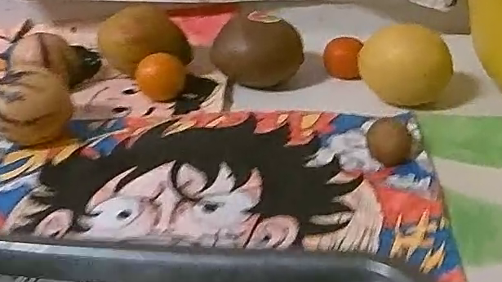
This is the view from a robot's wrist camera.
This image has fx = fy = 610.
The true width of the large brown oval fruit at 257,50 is 6.3 centimeters.
